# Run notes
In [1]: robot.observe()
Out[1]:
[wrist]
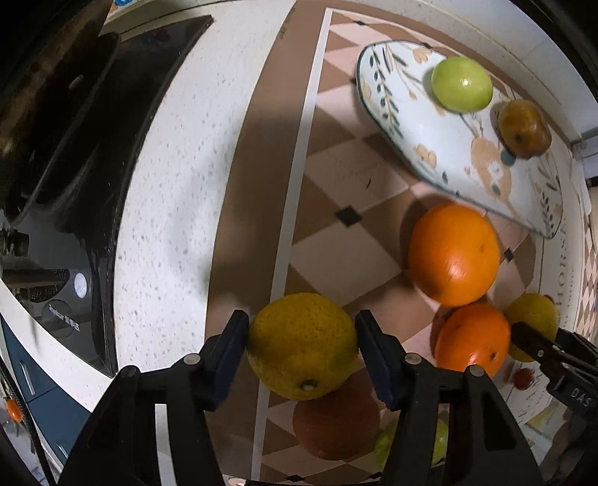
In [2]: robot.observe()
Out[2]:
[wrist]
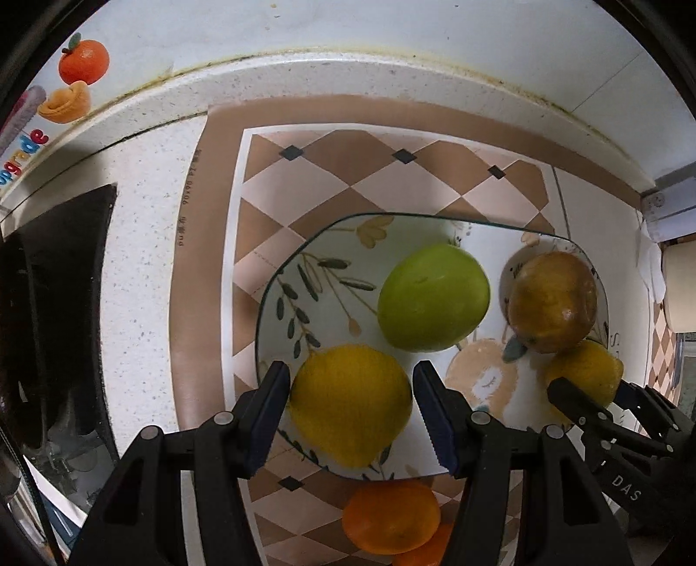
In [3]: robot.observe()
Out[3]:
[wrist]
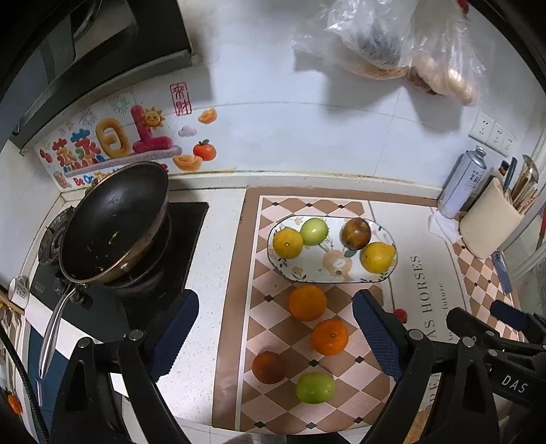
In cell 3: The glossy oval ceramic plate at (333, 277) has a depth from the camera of 15 inches.
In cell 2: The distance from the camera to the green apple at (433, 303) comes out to 4 inches.
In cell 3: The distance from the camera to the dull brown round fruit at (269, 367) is 10 inches.
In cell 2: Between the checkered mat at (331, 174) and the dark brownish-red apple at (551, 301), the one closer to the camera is the dark brownish-red apple.
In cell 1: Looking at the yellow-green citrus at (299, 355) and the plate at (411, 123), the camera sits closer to the yellow-green citrus.
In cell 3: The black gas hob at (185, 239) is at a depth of 18 inches.
